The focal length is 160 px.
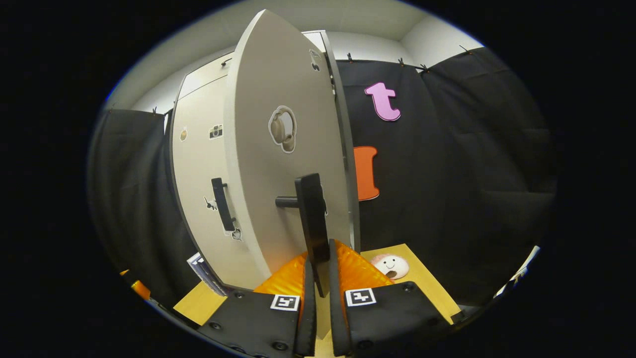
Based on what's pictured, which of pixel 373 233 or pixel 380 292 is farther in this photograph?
pixel 373 233

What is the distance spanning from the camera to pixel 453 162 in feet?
2.158

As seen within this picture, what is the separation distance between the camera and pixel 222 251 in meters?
0.187

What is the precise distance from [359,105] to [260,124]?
69.1cm

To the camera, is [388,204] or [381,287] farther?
[388,204]

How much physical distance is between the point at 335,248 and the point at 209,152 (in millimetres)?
182

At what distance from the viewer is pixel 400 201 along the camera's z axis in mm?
689

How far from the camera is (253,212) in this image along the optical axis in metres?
0.093

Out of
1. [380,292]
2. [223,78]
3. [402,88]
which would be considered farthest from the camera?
[402,88]

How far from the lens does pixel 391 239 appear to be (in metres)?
0.715

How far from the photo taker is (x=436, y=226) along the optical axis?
70.1cm

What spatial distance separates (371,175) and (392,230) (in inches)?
13.44

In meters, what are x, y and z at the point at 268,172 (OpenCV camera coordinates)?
(-0.035, -0.008, 0.106)

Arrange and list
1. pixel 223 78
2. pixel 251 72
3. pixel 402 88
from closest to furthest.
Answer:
pixel 251 72 < pixel 223 78 < pixel 402 88

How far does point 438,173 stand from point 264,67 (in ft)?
2.918

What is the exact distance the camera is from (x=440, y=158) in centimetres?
65.9

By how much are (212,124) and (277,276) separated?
19.2 cm

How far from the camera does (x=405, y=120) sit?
0.642 metres

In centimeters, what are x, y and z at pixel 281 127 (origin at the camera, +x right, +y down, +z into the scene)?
(-3.1, -5.1, 12.1)

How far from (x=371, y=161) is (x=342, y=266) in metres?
0.638

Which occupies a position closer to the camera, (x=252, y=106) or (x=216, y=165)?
(x=252, y=106)

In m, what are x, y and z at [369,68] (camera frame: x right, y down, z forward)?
(0.266, -0.684, 0.608)

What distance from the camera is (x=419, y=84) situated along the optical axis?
1.995ft
